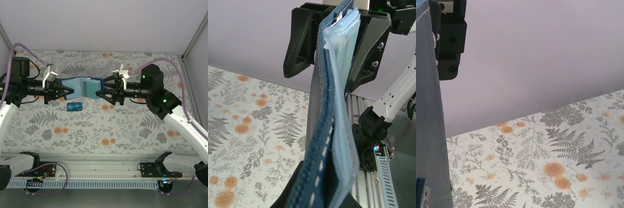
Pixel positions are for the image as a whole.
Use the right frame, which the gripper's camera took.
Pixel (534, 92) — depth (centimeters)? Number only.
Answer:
81.4
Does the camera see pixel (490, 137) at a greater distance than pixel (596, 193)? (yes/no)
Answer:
yes
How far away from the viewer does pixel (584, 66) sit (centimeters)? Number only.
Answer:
83.0
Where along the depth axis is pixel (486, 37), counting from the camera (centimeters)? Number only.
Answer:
69.4
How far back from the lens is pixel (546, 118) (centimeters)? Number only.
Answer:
77.9
